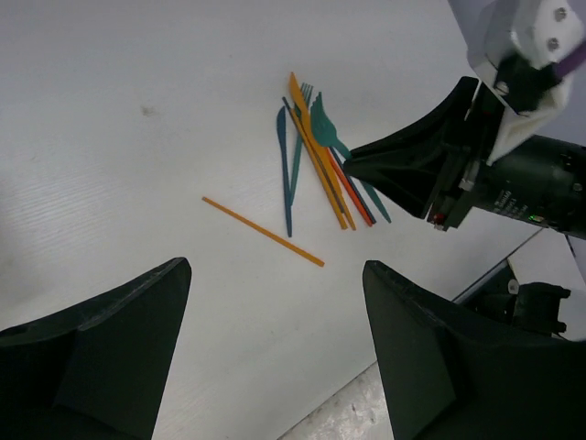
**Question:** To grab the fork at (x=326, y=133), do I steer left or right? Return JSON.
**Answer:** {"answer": "right"}

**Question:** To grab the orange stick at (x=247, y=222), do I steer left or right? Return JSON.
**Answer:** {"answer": "left"}

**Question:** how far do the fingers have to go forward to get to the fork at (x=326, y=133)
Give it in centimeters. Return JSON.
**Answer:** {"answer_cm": 36.0}

